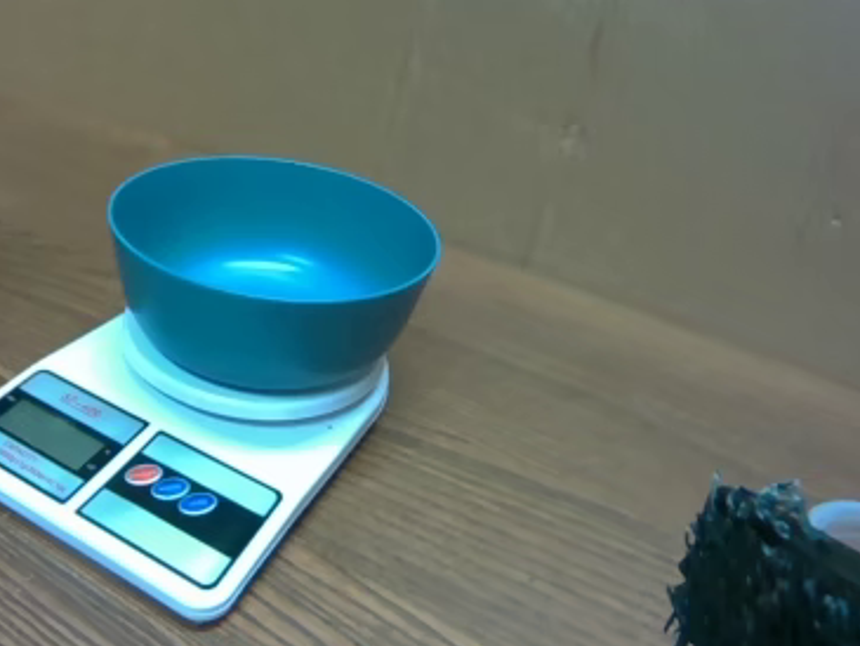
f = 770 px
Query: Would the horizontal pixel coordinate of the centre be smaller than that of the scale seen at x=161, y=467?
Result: no
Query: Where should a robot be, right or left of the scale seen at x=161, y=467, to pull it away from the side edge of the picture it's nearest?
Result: right
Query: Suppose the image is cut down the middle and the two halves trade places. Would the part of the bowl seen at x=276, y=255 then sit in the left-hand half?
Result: no
